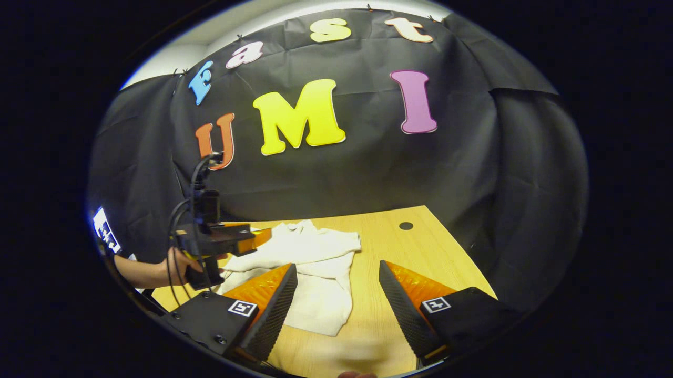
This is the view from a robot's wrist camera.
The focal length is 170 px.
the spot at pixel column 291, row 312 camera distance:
0.277 metres
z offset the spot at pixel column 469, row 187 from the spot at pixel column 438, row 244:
0.157 metres
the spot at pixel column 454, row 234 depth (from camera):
0.665 metres
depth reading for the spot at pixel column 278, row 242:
0.567 metres
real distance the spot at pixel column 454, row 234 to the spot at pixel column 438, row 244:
0.355 metres
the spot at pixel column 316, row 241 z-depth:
0.542 metres
